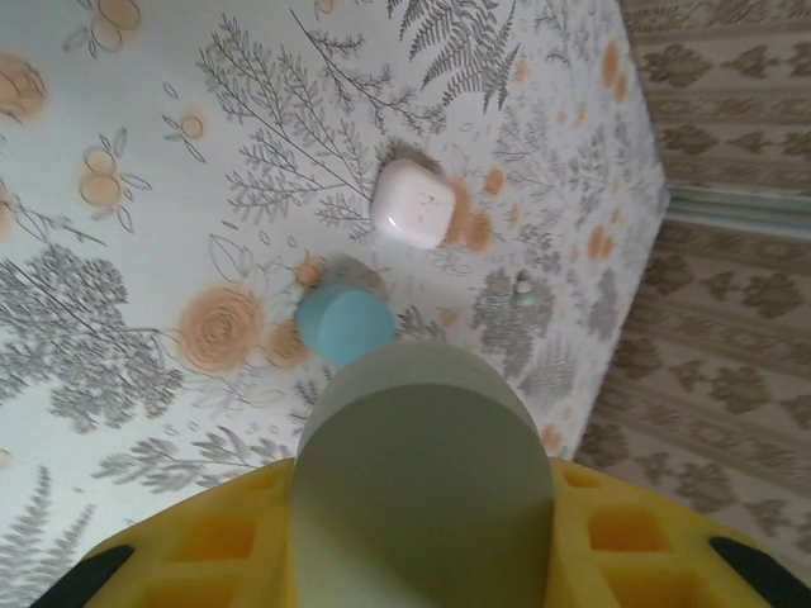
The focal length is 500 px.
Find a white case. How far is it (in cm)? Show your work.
Position in the image: (413, 203)
Edges: (400, 241), (425, 169)
Size in pixels = sqrt((425 - 400)^2 + (241 - 169)^2) = 76 px
Actual size ≈ 4.2 cm
Distance = focal length * actual size / size in pixels = 500 * 4.2 / 76 = 27.6 cm
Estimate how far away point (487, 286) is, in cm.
39.8
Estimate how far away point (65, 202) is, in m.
0.169
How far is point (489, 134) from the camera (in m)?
0.348
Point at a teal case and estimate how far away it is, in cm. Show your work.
Position in the image: (345, 323)
Edges: (303, 341), (379, 300)
Size in pixels = sqrt((379 - 303)^2 + (341 - 300)^2) = 86 px
Actual size ≈ 4.5 cm
Distance = focal length * actual size / size in pixels = 500 * 4.5 / 86 = 26.2 cm
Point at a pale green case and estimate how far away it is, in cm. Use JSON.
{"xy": [425, 443], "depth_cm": 7.0}
